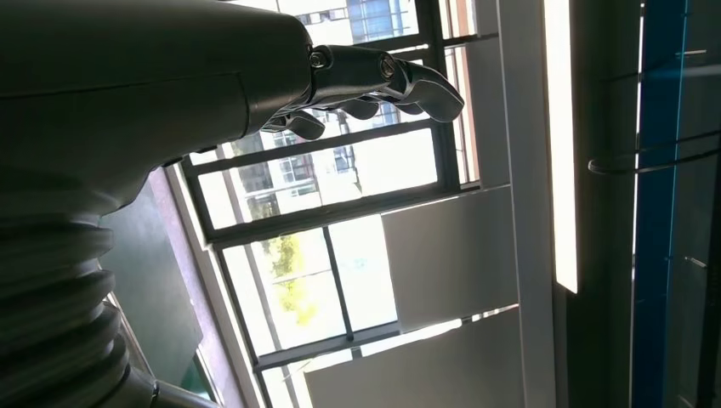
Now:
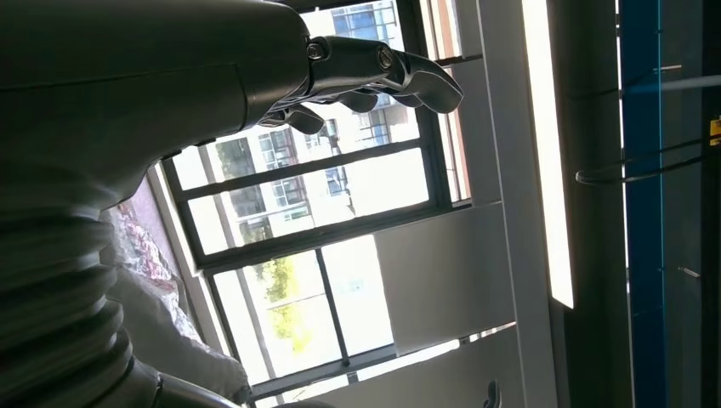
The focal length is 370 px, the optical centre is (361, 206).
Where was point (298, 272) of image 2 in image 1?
[304, 247]
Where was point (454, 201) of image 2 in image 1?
[462, 183]
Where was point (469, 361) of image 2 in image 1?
[470, 341]
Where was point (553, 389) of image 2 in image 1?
[551, 370]
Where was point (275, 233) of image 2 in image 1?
[281, 209]
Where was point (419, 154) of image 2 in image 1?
[429, 134]
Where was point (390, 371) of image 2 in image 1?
[393, 348]
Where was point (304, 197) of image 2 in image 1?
[312, 173]
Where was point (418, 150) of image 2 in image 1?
[428, 130]
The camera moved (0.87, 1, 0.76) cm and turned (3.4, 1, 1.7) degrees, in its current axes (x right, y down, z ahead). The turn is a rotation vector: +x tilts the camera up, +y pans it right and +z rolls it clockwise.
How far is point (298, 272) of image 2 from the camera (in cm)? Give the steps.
In image 1: (304, 247)
Lens distortion: small
Corrected for the turn = (304, 247) rotated by (-3.4, -1, -1.7) degrees = (298, 271)
Parallax in y = 271 - 272 = -1 px, too small to triangulate
Depth by eye ≈ 279.1 cm
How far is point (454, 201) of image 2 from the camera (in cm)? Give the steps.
In image 1: (462, 183)
Lens distortion: small
Corrected for the turn = (462, 183) rotated by (-3.4, -1, -1.7) degrees = (454, 202)
Parallax in y = 202 - 201 = 1 px, too small to triangulate
Depth by eye ≈ 287.1 cm
